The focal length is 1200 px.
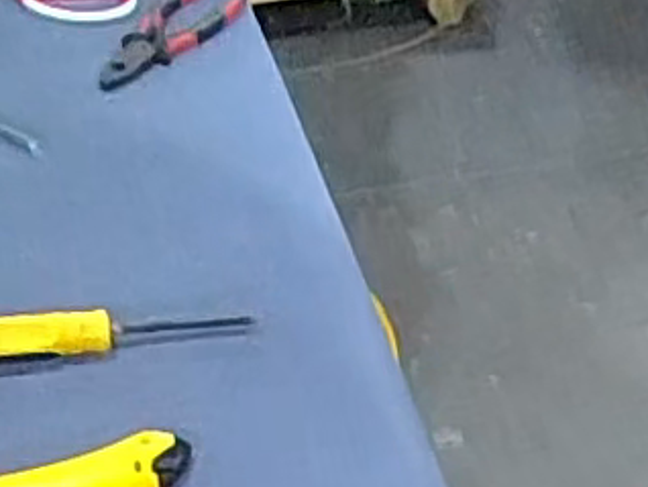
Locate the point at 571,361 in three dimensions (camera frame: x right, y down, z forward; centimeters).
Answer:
(33.8, 16.4, 167.6)

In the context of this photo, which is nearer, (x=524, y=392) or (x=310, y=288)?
(x=310, y=288)

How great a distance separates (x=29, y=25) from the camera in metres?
0.925

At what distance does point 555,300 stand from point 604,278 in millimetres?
96

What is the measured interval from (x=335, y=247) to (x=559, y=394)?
90.7 cm

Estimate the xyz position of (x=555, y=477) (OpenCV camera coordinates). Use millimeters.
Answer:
(295, 300, 1547)

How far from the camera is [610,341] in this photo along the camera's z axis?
1701 millimetres

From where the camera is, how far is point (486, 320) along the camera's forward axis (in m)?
1.718

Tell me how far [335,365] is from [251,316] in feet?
0.193

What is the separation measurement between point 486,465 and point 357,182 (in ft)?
1.835

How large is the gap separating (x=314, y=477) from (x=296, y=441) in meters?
0.025

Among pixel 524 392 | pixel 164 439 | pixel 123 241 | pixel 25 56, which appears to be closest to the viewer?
pixel 164 439

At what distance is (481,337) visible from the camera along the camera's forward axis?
1686mm

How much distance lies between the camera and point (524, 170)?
196.2cm

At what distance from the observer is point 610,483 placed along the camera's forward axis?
1549mm

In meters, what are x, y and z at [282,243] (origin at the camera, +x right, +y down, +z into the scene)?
(-0.028, 0.000, 0.789)

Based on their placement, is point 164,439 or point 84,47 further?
point 84,47

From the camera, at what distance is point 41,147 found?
82.0 cm

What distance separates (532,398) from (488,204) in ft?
1.306

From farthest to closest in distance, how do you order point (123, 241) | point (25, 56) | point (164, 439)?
point (25, 56) > point (123, 241) > point (164, 439)

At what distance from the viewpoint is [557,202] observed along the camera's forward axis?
191.3 centimetres

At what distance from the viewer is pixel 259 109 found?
89.2 centimetres
